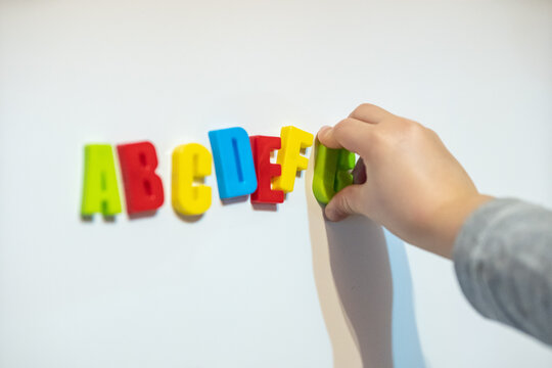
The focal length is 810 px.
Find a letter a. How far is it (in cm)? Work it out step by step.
Position in the image: (99, 182)
Edge pixels: (98, 144), (103, 215)
Apparent size = √((103 - 98)² + (215 - 144)²) = 71 px
True size ≈ 4.0 cm
Depth = focal length × true size / apparent size = 810 × 4.0 / 71 = 45.6 cm
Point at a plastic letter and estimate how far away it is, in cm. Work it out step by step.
Position in the image: (140, 177)
Edge pixels: (134, 143), (145, 211)
Apparent size = √((145 - 134)² + (211 - 143)²) = 69 px
True size ≈ 4.0 cm
Depth = focal length × true size / apparent size = 810 × 4.0 / 69 = 47.0 cm
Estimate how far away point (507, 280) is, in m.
0.405
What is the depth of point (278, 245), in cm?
54.1
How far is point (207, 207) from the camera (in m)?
0.503
